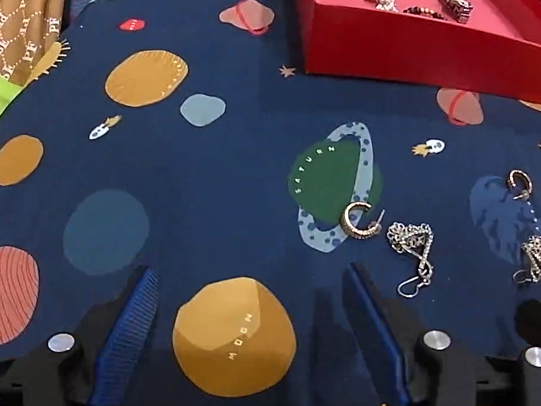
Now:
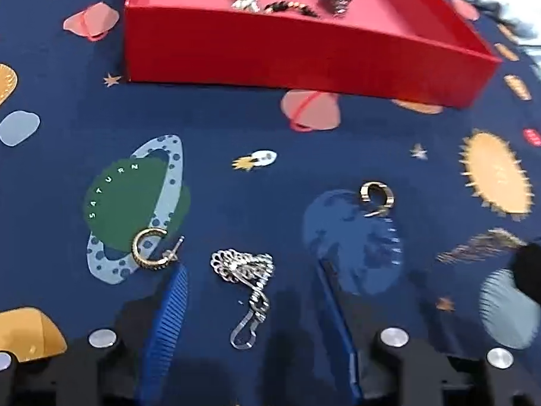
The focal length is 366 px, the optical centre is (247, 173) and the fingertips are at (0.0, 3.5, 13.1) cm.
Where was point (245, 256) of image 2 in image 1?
[412, 228]
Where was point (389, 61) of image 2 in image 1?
[514, 64]
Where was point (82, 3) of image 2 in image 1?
out of view
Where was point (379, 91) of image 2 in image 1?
[508, 92]
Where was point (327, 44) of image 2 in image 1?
[467, 47]
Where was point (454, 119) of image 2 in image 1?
out of view
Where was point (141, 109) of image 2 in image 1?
[322, 98]
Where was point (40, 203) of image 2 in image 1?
[244, 179]
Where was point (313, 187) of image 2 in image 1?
[474, 173]
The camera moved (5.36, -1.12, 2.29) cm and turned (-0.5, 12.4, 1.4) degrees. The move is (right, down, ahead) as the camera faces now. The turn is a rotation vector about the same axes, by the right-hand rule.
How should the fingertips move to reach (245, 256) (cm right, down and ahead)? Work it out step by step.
Match in image 1: (412, 228)
Lens distortion: too large to triangulate
Estimated depth: about 14.8 cm
Right of the camera = (x - centre x) * depth / focal length = (245 - 247) * 14.8 / 366 = -0.1 cm
Down from the camera = (y - centre y) * depth / focal length = (256 - 173) * 14.8 / 366 = 3.4 cm
From the fingertips = (right, down, depth) - fingertips = (-0.1, 3.4, 14.8) - (0.0, 3.5, 13.1) = (-0.1, -0.1, 1.7) cm
Is that point where the fingertips would close? no
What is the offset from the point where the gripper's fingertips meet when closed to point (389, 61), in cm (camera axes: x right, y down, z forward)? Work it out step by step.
Match in image 1: (514, 64)
Lens distortion: too large to triangulate
Estimated depth: about 19.8 cm
Right of the camera: about 8.4 cm
Down from the camera: about -6.6 cm
From the fingertips = (right, down, depth) - fingertips = (8.4, -6.6, 19.8) - (0.0, 3.5, 13.1) = (8.4, -10.1, 6.7) cm
Is that point where the fingertips would close? no
